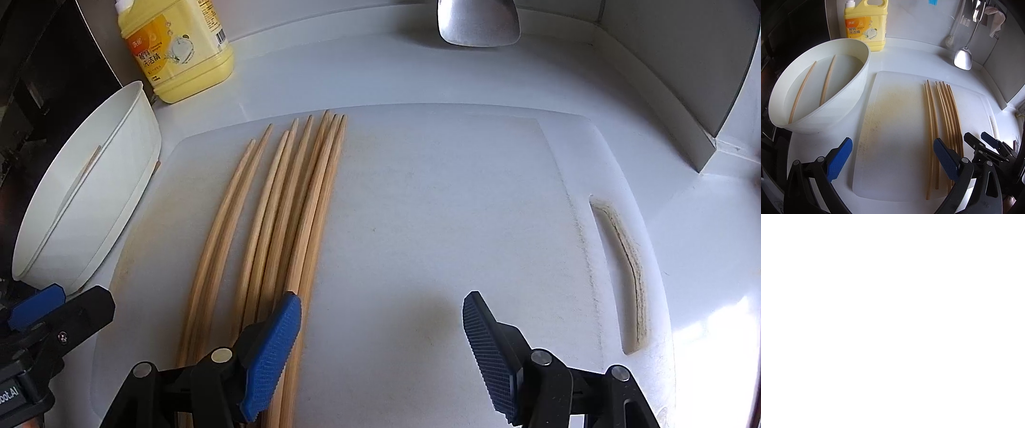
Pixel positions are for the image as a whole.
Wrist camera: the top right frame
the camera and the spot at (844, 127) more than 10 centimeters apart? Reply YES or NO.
YES
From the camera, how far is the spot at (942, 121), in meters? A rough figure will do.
0.18 meters
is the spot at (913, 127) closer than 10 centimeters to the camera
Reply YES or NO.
NO
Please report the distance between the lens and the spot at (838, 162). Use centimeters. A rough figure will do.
7 centimeters
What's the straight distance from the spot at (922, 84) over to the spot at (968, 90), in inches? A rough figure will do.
7 inches
